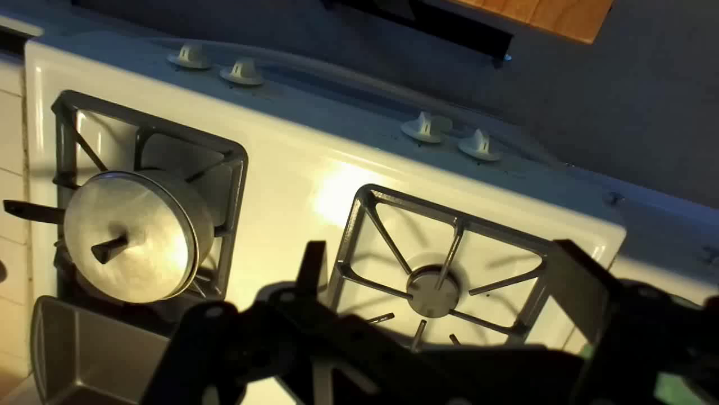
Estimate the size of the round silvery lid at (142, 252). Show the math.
Real size ≈ 15.5 cm
Opposite edges: (82, 185), (176, 290)
Size in the image = sqrt((176 - 82)^2 + (290 - 185)^2) = 141 px
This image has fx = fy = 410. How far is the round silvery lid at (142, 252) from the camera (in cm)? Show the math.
Distance from the camera = focal length * real size / size in the image = 410 * 15.5 / 141 = 45.1 cm
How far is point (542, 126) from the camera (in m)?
1.269
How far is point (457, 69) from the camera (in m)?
1.262
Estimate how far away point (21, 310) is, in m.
0.662
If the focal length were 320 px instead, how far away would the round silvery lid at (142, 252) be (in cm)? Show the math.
Distance from the camera = focal length * real size / size in the image = 320 * 15.5 / 141 = 35.2 cm
